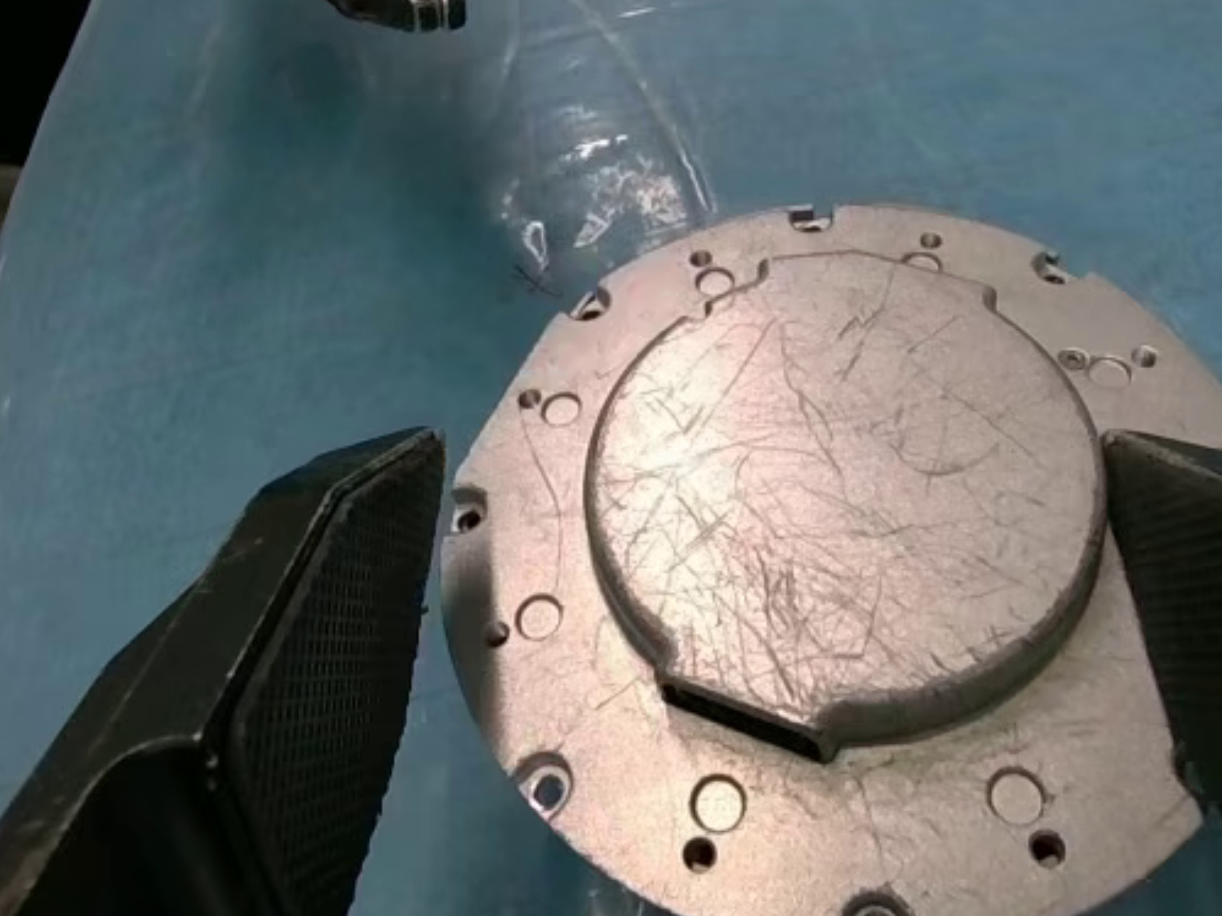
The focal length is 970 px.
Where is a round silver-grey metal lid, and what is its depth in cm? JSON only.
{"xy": [792, 633], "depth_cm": 8.7}
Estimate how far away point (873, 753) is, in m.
0.09
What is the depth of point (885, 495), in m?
0.09
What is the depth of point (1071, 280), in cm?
11.7
